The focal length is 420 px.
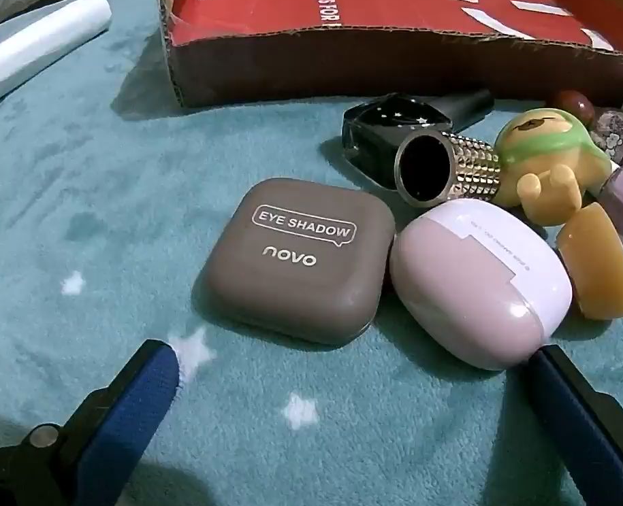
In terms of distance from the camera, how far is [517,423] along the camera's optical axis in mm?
95

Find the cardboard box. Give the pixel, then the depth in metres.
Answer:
(443, 73), 0.173 metres

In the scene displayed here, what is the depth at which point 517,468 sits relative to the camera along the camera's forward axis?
87 mm

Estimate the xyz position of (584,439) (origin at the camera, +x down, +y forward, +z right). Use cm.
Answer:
(4.1, 6.9, 5.7)

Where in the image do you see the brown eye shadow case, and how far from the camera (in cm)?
(297,260), 11.0 cm

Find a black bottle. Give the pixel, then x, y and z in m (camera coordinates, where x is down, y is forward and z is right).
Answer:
(395, 128), at (-0.045, 0.145, 0.030)

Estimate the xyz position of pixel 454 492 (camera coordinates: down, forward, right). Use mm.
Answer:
(59, 86, 33)

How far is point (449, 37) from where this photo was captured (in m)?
0.152

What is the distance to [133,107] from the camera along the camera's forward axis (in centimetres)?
19.6

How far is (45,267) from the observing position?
132 mm

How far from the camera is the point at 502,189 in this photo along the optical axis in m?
0.134

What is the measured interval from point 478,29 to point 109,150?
0.794 ft

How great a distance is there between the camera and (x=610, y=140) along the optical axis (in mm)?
145

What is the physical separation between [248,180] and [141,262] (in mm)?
51

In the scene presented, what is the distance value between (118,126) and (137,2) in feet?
0.779

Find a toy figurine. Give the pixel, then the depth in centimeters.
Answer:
[549, 162], 12.1 centimeters

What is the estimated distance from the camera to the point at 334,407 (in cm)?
10.2

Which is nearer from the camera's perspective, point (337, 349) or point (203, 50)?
point (337, 349)

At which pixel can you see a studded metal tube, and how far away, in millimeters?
(446, 169), 124 millimeters

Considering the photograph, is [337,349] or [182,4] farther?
[182,4]

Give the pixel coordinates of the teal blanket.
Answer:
[82,175]

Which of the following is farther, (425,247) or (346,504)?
(425,247)

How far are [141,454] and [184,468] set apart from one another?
12 mm
